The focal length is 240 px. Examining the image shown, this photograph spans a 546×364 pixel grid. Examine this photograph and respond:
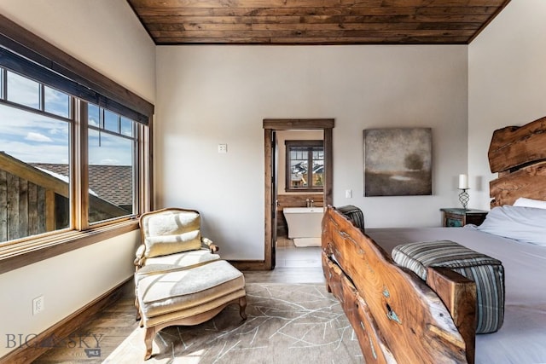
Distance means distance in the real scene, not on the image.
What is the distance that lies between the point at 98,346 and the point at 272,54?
3584 mm

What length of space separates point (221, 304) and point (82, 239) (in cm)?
130

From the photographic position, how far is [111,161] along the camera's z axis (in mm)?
2598

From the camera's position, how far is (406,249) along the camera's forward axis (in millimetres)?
1043

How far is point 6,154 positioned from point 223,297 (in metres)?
1.84

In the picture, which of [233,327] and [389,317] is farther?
[233,327]

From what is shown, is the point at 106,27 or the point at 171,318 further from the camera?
the point at 106,27

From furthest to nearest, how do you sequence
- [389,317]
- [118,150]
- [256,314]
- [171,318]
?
[118,150] > [256,314] > [171,318] > [389,317]

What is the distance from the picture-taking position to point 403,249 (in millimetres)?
1064

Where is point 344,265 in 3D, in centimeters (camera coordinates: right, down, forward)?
(53, 62, 178)

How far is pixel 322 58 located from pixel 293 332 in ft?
10.7

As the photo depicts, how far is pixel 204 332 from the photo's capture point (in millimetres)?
1999

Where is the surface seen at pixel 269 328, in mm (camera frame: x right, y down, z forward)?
(-33, 1243, 2047)

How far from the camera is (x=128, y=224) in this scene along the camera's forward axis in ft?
8.88

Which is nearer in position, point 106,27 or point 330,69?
point 106,27

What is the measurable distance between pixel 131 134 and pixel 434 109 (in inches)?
157

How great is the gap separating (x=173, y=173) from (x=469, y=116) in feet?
13.6

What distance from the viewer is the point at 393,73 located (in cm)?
331

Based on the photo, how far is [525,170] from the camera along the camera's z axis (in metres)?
2.48

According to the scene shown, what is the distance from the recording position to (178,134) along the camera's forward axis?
331 cm

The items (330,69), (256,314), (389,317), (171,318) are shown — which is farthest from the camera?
(330,69)

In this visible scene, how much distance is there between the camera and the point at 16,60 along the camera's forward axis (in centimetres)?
156

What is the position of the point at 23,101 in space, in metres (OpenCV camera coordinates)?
(-1.74, -0.57, 1.69)
